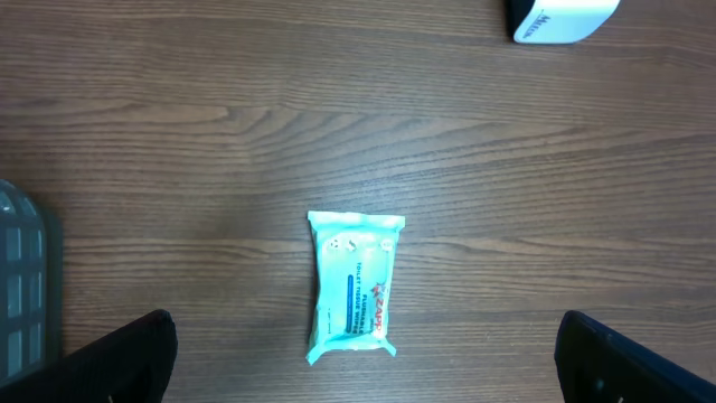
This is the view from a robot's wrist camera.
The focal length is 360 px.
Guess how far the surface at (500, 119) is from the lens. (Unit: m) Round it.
Somewhere near 0.38 m.
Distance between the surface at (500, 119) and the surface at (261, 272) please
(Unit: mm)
They're about 284 mm apart.
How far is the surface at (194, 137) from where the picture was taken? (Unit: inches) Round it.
It's about 13 in away.
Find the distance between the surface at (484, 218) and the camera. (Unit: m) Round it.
Looks like 0.36 m.
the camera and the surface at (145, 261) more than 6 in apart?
yes
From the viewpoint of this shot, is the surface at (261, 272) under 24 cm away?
no
